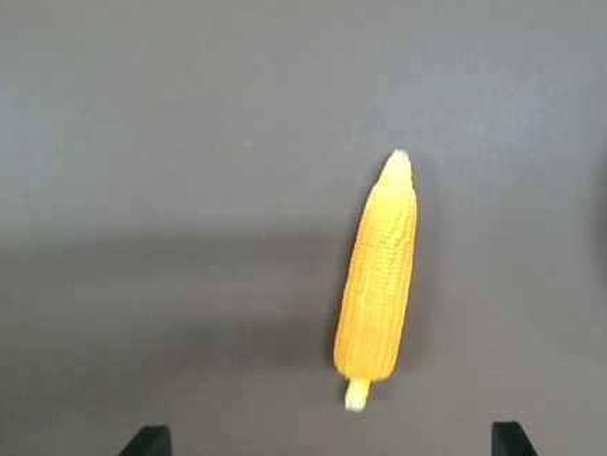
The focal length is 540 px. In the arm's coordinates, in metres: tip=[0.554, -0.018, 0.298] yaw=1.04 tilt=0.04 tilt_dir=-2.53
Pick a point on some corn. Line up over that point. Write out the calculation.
Corn: at (377, 277)
Spot straight below the gripper: (364, 281)
Error right in the image ~ 0.009 m
Error up in the image ~ 0.004 m
Image right, in the arm's axes = (cos(yaw), sin(yaw)) = (cos(1.04), sin(1.04)) = (0.506, 0.862)
Image up, in the arm's axes = (-sin(yaw), cos(yaw)) = (-0.862, 0.506)
Move = error right * image right + error up * image up = 0.009 * (0.506, 0.862) + 0.004 * (-0.862, 0.506) = (0.001, 0.010) m
Goal = tip + move = (0.554, -0.018) + (0.001, 0.010) = (0.555, -0.008) m
Distance to move = sqrt(0.001**2 + 0.010**2) = 0.010 m
Lined up to begin with (within 0.02 m)? 0.010 < 0.02, so yes
